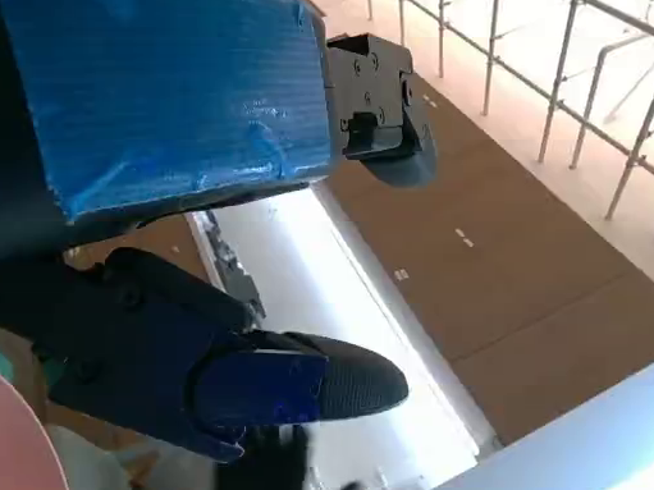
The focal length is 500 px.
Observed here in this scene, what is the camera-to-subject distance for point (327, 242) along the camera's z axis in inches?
102.76

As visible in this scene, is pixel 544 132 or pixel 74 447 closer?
pixel 74 447

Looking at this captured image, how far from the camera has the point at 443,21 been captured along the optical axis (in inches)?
139.96

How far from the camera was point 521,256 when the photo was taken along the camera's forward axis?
218.4 cm

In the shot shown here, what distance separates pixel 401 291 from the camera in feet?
7.168

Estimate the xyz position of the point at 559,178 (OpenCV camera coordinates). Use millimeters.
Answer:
(1331, -380, 2841)

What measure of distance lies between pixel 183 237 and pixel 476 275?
1376mm

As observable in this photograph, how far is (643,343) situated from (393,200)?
1.242m

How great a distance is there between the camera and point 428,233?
2.345 metres

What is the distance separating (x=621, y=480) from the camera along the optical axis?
0.829m

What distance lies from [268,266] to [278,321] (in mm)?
342

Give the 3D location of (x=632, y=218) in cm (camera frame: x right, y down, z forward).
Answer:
(160.7, -14.1, 258.6)

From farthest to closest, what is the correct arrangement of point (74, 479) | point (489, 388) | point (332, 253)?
1. point (332, 253)
2. point (489, 388)
3. point (74, 479)

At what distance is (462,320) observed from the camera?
2.035 m

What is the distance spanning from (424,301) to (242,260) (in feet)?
3.263

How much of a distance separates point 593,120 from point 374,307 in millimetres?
1726

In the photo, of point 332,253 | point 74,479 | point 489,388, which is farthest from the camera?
point 332,253

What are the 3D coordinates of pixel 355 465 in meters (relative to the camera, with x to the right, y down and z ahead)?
(0.108, 0.839, 1.872)

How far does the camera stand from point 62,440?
112.2 centimetres

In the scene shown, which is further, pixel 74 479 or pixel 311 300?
pixel 311 300

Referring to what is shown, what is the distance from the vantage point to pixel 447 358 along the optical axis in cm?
194.6

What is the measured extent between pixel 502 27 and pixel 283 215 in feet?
6.132

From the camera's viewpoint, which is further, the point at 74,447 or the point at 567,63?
the point at 567,63
